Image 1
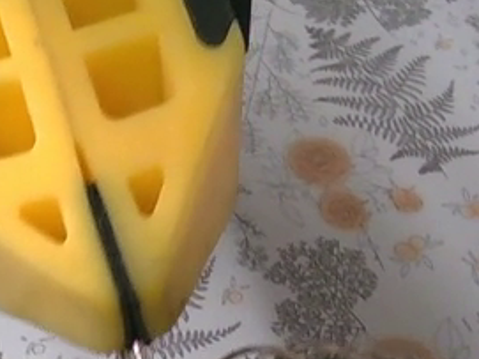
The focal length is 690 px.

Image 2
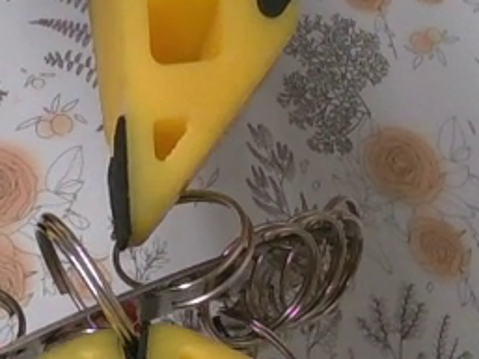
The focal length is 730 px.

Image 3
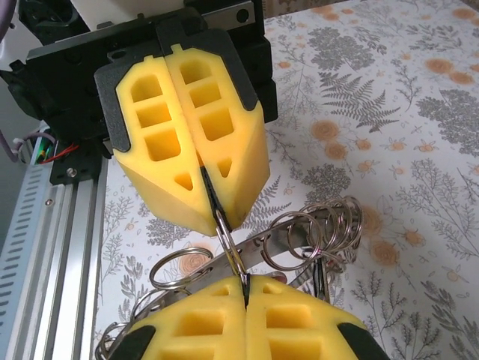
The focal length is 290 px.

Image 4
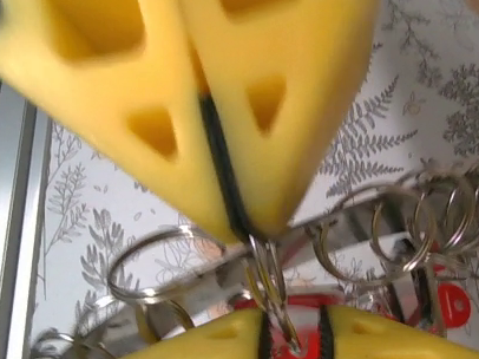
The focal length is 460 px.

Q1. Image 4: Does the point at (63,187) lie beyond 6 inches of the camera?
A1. Yes

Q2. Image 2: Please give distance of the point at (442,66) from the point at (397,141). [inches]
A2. The distance is about 2.3 inches.

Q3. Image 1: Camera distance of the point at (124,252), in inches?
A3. 3.2 inches, roughly.

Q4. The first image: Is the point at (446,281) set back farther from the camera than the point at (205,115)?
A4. Yes

